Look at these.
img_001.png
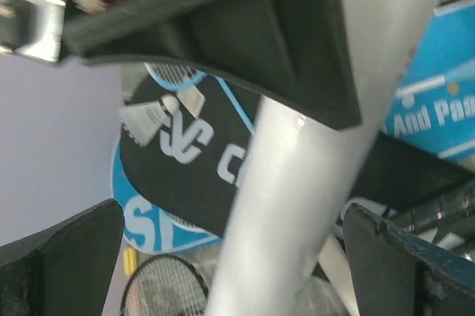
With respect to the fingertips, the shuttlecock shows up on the left side of the frame.
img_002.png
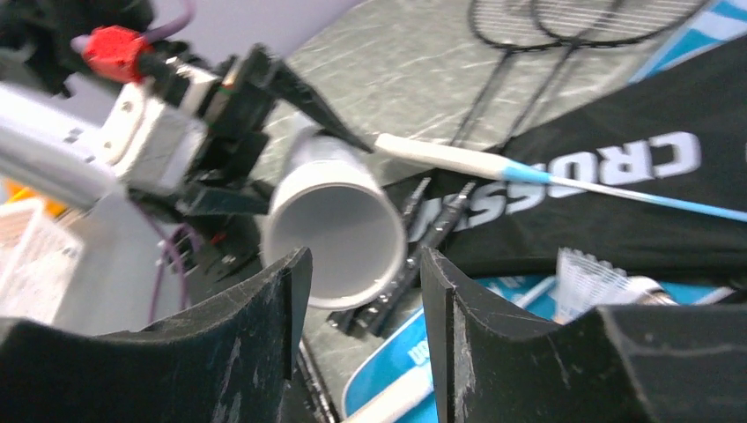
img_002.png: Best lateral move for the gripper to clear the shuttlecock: left.
